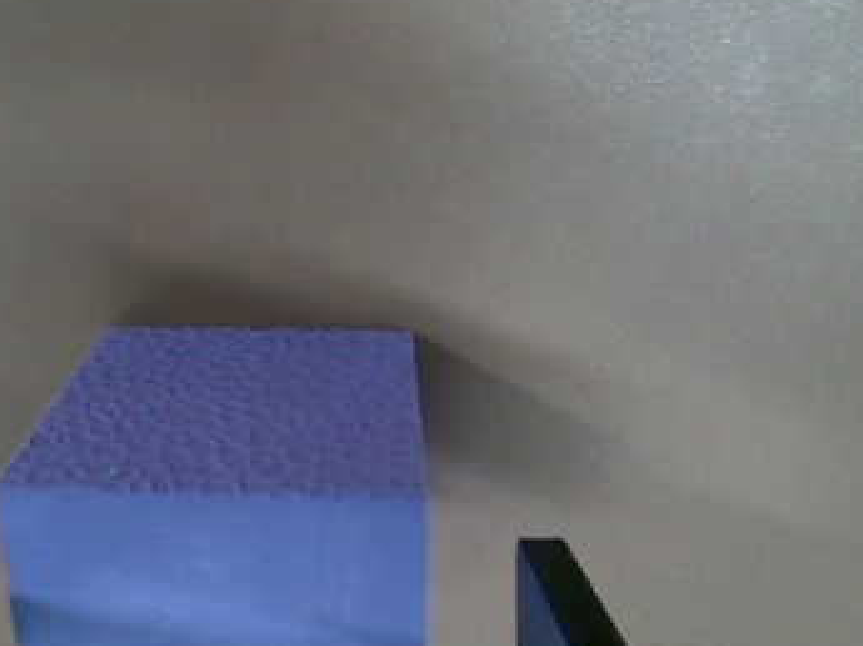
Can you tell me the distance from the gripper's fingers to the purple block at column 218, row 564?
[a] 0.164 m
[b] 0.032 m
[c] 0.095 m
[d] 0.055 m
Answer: b
